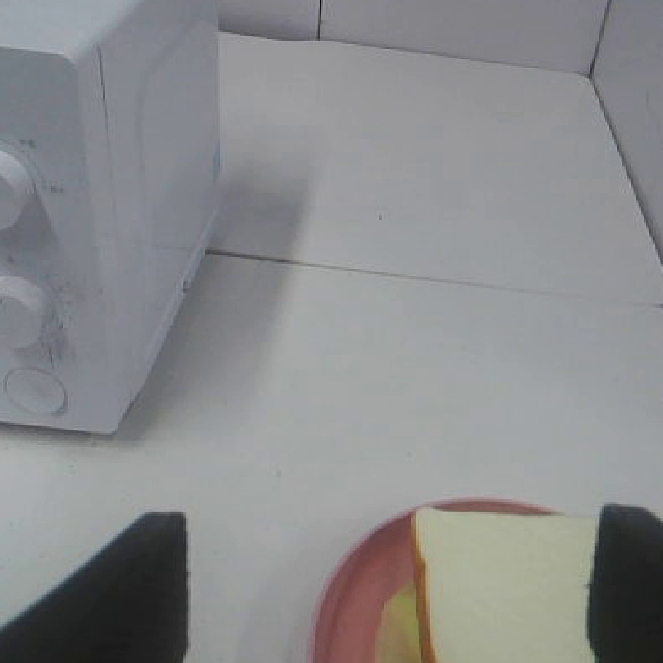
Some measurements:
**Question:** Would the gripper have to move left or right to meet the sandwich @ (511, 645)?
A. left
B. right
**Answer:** B

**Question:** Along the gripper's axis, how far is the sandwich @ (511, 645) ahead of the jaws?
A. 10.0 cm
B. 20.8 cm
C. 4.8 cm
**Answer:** B

